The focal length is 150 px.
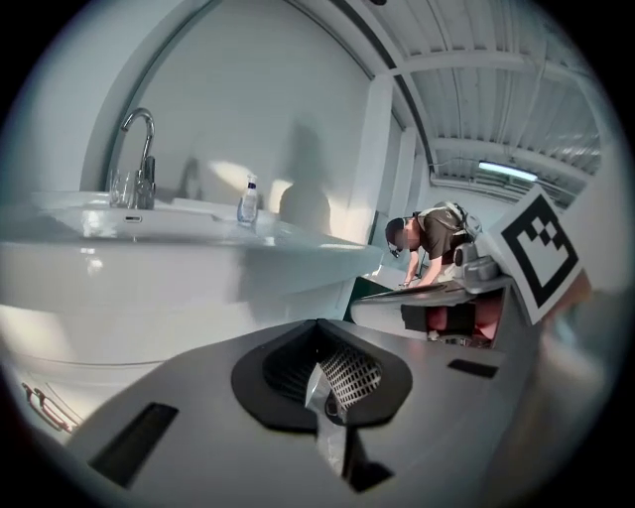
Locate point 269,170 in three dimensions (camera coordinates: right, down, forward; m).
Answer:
(-0.233, -0.411, 0.683)

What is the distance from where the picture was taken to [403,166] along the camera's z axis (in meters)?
1.68

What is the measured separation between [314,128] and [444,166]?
11.238 ft

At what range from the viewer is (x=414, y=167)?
7.151 ft

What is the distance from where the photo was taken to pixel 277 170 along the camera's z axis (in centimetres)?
71.3

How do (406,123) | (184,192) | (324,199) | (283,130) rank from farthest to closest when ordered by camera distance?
(406,123) → (324,199) → (283,130) → (184,192)

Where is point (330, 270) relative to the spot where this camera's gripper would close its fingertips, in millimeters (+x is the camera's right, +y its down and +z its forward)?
(11, -30, 73)

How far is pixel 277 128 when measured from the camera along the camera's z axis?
0.63 meters

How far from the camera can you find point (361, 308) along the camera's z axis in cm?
14.3

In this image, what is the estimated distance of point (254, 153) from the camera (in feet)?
1.98

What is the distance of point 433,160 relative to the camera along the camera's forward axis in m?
2.20

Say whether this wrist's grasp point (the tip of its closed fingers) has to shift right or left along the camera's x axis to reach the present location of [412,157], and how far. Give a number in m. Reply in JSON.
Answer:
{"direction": "right", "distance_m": 1.291}

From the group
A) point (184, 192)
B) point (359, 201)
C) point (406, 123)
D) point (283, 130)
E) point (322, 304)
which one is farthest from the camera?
point (406, 123)

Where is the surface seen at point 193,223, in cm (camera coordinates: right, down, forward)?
(-33.1, -7.5, 33.8)

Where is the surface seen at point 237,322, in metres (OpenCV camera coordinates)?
(-0.091, 0.084, 0.153)

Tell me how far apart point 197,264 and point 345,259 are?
0.543ft

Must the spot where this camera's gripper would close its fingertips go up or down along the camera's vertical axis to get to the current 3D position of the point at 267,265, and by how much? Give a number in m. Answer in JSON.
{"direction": "up", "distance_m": 0.042}

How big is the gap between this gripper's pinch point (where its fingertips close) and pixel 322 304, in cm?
16.0

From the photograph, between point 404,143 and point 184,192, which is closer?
point 184,192

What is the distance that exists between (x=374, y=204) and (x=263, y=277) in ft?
4.17

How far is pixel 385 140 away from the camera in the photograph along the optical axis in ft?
3.58

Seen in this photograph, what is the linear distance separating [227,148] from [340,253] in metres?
0.69

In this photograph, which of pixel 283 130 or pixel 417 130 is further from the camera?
pixel 417 130

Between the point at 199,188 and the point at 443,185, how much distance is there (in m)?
4.19

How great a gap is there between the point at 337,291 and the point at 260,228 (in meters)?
0.33

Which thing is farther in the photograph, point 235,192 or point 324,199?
point 324,199

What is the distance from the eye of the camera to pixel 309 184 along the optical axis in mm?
883
